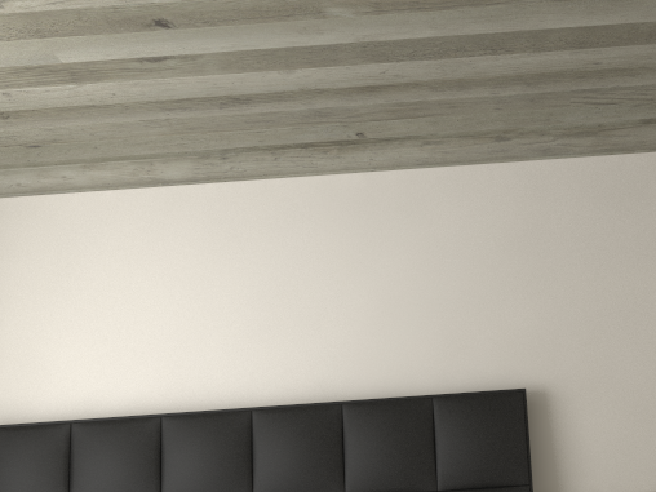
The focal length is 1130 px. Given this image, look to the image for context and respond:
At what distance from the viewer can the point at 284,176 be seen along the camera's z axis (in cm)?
536

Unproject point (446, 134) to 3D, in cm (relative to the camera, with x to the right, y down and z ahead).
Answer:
(53, -50, 511)

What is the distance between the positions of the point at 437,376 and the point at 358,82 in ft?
4.53

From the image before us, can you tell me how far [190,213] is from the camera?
5.40m

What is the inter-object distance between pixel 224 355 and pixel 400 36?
1.83 metres

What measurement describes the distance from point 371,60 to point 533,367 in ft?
5.21

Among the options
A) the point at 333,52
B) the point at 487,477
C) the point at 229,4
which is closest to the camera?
the point at 229,4

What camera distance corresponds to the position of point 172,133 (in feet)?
16.6

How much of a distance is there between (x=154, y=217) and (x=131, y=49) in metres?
1.36

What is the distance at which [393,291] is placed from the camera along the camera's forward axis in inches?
203

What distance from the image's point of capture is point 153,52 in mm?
4212

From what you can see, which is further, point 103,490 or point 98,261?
point 98,261

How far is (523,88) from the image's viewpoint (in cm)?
458

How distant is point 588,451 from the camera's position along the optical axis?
190 inches

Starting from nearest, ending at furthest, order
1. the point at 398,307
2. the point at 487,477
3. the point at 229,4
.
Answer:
the point at 229,4 < the point at 487,477 < the point at 398,307

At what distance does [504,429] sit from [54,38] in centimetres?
234

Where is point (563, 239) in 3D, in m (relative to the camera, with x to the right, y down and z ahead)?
(1.07, -0.03, 5.07)

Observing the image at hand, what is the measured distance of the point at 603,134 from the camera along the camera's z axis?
5042mm

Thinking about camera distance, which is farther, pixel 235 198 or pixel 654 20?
pixel 235 198

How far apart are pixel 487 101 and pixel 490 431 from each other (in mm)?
1408

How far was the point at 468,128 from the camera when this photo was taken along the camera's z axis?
5032 millimetres

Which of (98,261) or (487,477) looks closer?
(487,477)

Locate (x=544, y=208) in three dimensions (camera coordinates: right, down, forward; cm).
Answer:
(99, -18, 512)
